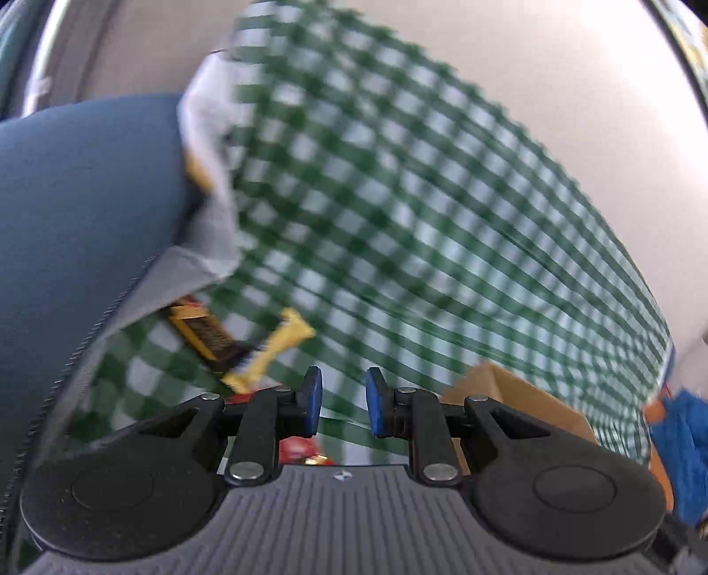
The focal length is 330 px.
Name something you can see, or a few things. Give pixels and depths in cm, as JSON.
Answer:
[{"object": "green checked cloth", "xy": [398, 198], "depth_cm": 44.6}, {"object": "red snack", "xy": [299, 448], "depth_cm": 26.6}, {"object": "blue zippered bag", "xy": [79, 212], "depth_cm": 15.3}, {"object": "cardboard box", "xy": [522, 393], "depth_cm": 36.6}, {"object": "dark-and-yellow bar", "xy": [202, 332], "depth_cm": 29.4}]

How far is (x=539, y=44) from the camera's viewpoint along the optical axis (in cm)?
46.5

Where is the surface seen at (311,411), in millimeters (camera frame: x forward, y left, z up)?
(100, 11, -37)

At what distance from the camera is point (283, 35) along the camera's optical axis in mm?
320

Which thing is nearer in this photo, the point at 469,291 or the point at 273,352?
the point at 273,352

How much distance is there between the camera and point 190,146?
286 mm

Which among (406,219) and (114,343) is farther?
(406,219)

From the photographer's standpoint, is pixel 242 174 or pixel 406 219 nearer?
pixel 242 174

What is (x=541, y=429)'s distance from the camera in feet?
0.222

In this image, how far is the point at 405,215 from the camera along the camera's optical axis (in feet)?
1.515

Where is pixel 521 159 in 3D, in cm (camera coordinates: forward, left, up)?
(48.7, -31.1, 24.2)

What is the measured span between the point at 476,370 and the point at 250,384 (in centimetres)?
24.0

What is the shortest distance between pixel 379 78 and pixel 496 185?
0.261m

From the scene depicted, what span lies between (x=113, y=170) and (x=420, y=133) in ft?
1.376

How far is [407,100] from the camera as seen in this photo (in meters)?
0.430

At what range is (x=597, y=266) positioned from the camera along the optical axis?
1.964 ft

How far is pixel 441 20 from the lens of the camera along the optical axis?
0.458 metres

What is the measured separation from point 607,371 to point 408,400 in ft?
2.694
